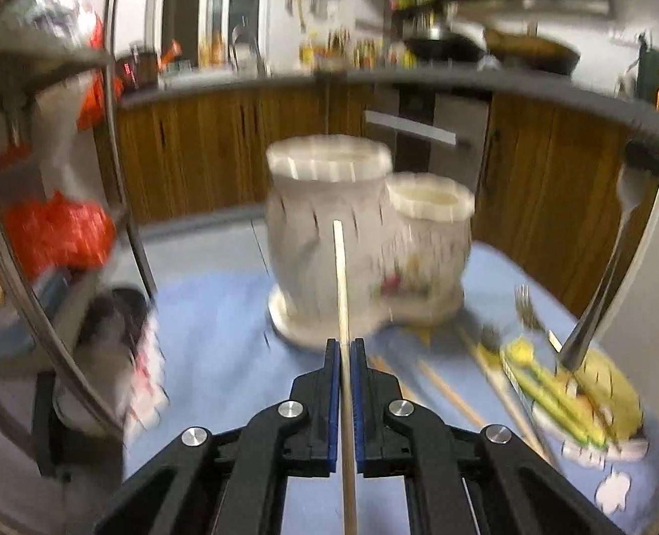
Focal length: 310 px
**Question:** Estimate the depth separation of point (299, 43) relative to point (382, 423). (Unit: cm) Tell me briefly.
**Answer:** Point (299, 43) sits 152.6 centimeters further back.

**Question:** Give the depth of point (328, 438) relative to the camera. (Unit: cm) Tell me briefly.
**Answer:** Approximately 6.8 centimeters.

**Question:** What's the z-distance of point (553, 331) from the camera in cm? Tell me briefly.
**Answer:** Somewhere near 25.7 centimeters.

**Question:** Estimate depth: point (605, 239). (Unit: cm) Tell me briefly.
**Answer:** Estimated at 36.0 centimeters.

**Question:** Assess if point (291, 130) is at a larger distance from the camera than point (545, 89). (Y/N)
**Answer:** Y

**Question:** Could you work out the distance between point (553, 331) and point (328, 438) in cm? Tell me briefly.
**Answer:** About 30.3 centimeters.

